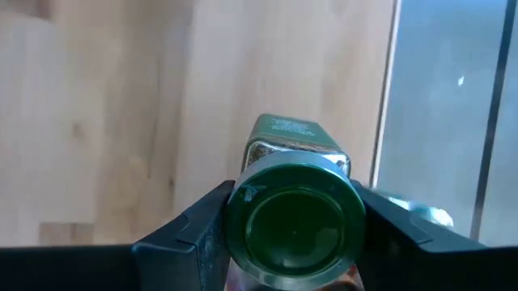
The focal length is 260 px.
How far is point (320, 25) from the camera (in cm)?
24.7
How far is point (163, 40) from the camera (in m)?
0.251
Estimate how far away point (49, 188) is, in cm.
23.5
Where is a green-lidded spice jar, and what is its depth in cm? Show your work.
Pixel: (295, 210)
Edge pixels: (235, 186), (363, 227)
Span in pixels = sqrt((363 - 235)**2 + (227 - 186)**2) = 134 px
Actual span ~ 4.1 cm
Distance from the camera = focal length * actual span / span in pixels = 260 * 4.1 / 134 = 8.0 cm
